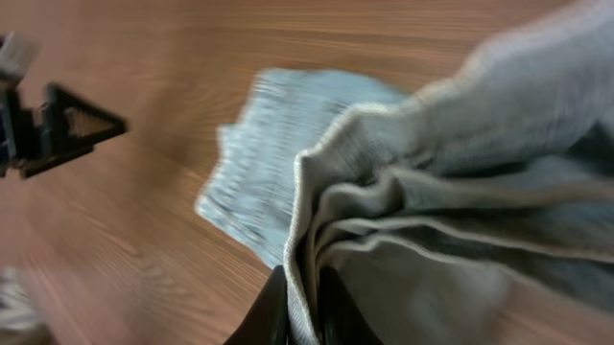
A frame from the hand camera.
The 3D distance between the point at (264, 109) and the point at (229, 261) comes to 0.199 m.
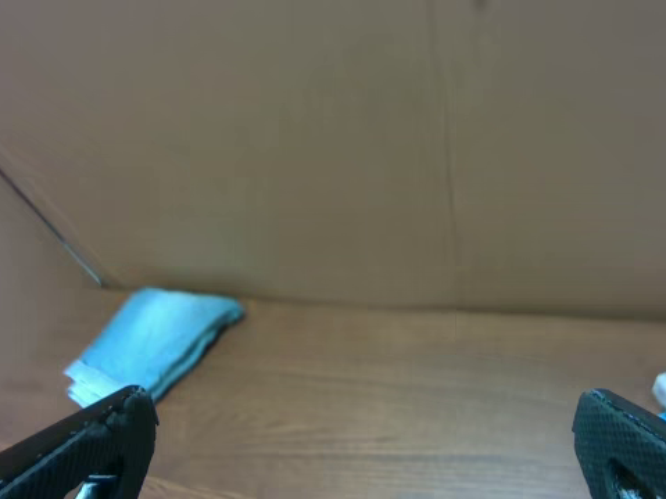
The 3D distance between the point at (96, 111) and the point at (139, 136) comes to 0.067 m.
